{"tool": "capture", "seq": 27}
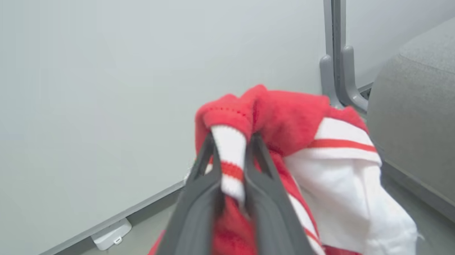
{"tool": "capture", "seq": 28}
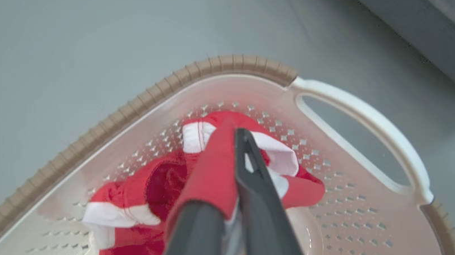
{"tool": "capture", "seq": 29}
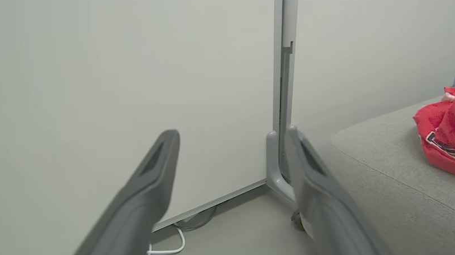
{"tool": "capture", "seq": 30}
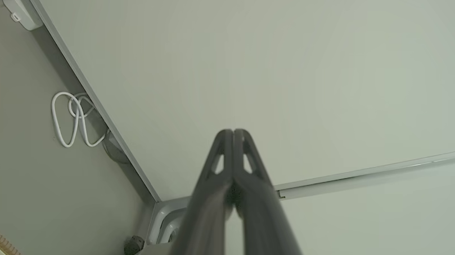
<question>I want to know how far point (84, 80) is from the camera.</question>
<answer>29.4 inches</answer>
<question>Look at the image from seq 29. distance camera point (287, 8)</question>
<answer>28.4 inches</answer>
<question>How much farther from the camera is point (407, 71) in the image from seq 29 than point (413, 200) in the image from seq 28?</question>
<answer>35.2 inches</answer>
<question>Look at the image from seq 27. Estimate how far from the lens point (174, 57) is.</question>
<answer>23.1 inches</answer>
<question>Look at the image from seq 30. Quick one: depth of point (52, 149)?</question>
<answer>27.3 inches</answer>
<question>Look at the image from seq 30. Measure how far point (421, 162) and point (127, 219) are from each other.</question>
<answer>37.8 inches</answer>
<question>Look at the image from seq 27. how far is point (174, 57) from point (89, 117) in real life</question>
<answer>8.4 inches</answer>
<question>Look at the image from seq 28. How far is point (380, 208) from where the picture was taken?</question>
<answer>7.8 inches</answer>
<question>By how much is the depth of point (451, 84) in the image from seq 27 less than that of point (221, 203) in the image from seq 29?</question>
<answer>20.7 inches</answer>
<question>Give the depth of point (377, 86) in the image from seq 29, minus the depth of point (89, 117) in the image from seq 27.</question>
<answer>17.5 inches</answer>
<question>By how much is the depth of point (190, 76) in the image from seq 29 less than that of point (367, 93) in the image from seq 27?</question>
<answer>9.4 inches</answer>
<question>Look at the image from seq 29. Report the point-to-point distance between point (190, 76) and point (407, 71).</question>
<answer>36.3 inches</answer>
